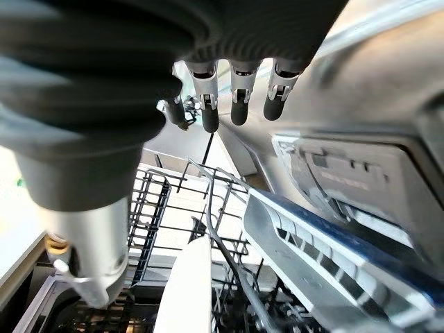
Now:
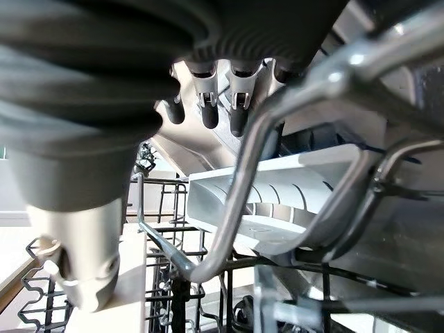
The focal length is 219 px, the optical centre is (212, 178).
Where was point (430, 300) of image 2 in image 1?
out of view
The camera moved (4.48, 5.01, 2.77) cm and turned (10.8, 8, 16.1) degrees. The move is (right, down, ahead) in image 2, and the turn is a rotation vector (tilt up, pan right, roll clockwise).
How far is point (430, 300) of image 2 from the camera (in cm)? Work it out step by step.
Same point in image 1: out of view, so can't triangulate
Estimated depth: about 12.6 cm
